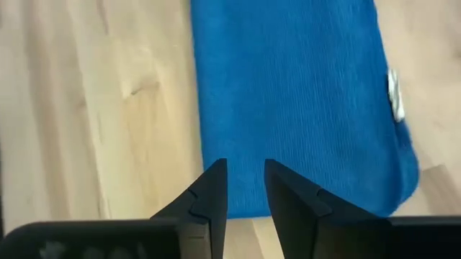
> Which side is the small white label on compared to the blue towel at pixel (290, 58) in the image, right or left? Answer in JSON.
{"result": "right"}
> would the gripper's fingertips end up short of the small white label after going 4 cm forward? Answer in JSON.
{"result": true}
